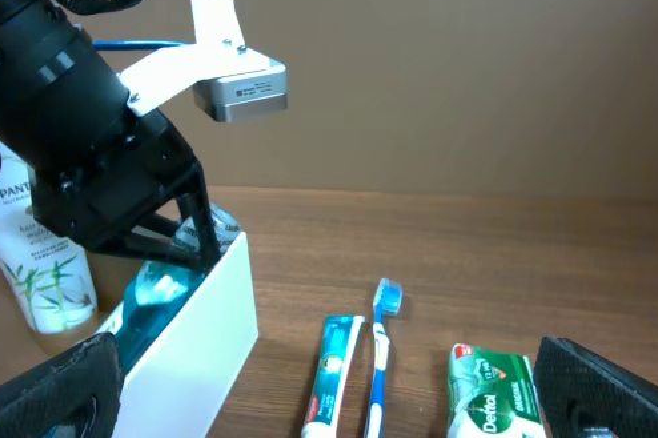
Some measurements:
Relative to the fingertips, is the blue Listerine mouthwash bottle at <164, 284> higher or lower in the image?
higher
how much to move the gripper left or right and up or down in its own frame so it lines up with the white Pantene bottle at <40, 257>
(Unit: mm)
left by 218 millimetres / down by 98 millimetres
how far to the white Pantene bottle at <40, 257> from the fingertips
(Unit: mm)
306 millimetres
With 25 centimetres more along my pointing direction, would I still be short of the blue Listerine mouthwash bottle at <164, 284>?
no
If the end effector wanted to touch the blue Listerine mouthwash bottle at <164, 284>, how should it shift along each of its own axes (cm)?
left by 10.3 centimetres / down by 8.0 centimetres / forward by 13.6 centimetres
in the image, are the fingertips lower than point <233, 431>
no
